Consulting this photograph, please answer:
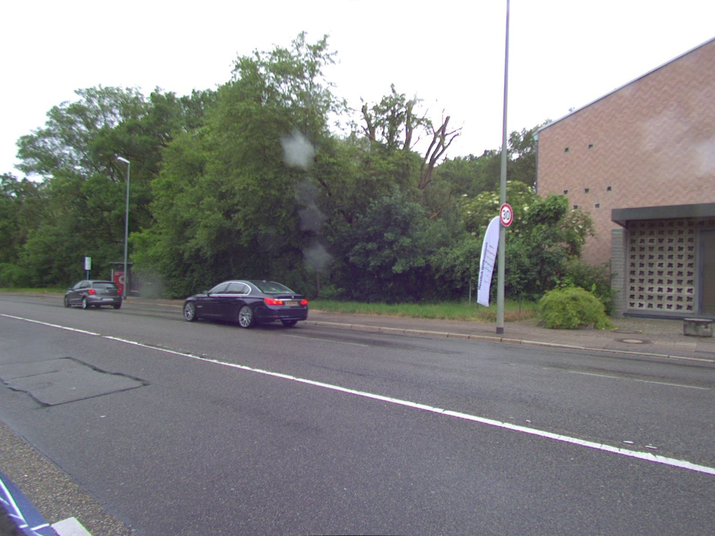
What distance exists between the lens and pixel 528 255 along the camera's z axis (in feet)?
58.7

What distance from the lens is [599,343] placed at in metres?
10.4

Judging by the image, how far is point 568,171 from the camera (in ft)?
73.0

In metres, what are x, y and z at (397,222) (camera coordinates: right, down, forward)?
(1.79, -2.00, 20.04)

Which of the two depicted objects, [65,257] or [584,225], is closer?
[584,225]

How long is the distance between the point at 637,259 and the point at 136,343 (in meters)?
17.5

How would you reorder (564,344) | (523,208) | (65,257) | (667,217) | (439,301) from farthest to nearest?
(65,257)
(439,301)
(523,208)
(667,217)
(564,344)

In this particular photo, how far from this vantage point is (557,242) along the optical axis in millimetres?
17494

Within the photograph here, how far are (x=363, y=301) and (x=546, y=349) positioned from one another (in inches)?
529

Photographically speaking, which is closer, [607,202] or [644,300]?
[644,300]

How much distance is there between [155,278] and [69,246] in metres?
17.4

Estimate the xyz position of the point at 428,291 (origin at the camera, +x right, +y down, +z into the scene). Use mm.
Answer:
(3591, 1114, 22379)

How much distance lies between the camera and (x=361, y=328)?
1420cm

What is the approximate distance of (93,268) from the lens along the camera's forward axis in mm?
44385

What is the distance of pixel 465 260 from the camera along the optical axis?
18089 millimetres

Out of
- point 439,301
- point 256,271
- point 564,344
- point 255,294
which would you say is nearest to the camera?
point 564,344

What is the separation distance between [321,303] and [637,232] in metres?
12.8

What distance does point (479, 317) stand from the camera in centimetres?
1516

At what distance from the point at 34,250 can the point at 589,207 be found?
50900 millimetres

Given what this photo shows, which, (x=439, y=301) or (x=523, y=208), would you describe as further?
(x=439, y=301)

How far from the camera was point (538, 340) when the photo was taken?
10990mm

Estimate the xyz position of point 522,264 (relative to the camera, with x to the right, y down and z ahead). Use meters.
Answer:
(6.50, -0.15, 17.57)

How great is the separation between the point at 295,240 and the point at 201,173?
40.0 feet
